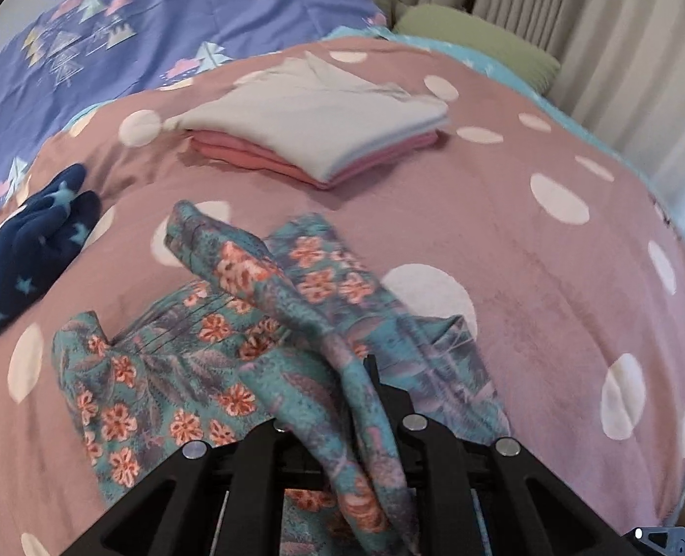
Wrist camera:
**How far does the teal floral garment at 198,372 lie from the point of view of this shot?**
14 centimeters

**Range to the green pillow at 483,43?**
61 centimeters

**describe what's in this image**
A black two-jaw gripper is holding a floral garment on a polka-dot bed cover, with folded cloths, a dark star-print bundle and a pillow nearby.

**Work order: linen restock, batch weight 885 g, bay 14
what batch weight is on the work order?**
885 g

**Depth reading at the pink polka-dot blanket at 552,274?**
19 centimeters

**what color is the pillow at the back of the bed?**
Green

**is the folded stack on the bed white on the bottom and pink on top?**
No, the white cloth is on top and the pink is underneath.

